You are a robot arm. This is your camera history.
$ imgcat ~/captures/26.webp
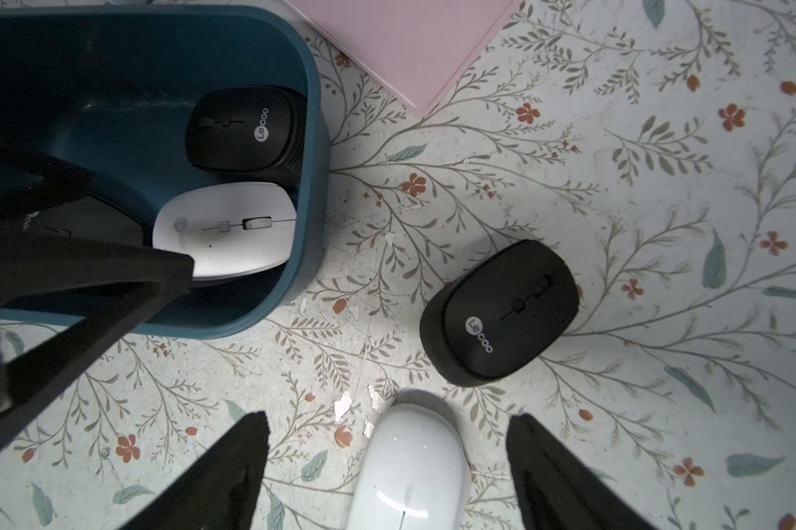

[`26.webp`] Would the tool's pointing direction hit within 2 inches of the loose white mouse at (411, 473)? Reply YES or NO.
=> NO
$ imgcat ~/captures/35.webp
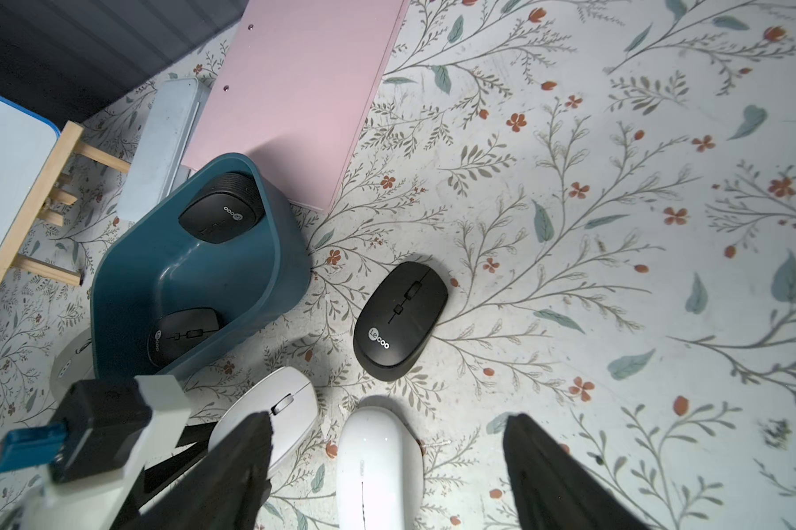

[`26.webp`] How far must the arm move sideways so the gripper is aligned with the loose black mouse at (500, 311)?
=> 2.4 inches right
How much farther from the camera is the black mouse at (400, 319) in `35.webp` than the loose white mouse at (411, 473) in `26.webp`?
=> 2.9 inches
